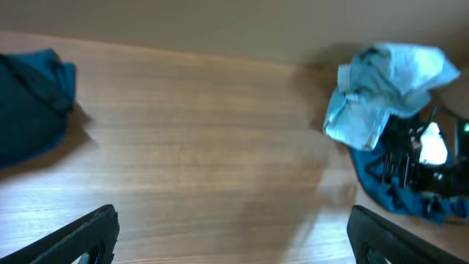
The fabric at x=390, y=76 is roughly 21.8 centimetres across.
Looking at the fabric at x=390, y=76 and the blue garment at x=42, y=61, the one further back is the fabric.
